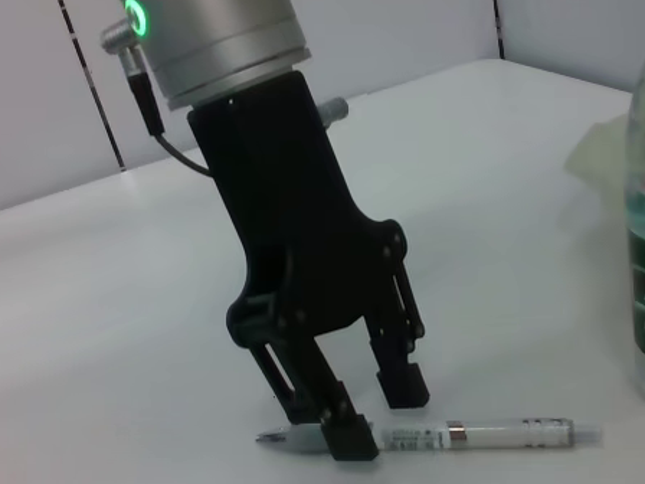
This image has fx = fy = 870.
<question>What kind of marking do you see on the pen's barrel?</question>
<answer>The barrel has small dark printed text on it.</answer>
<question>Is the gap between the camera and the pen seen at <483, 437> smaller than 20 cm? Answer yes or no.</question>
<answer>no</answer>
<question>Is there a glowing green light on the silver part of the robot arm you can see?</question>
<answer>Yes, a green ring is lit up on the silver part.</answer>
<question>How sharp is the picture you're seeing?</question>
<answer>Slightly soft and grainy</answer>
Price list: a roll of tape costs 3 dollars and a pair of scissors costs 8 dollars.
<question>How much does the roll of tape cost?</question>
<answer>The roll of tape costs 3 dollars.</answer>
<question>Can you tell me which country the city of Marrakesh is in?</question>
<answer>Marrakesh is in Morocco.</answer>
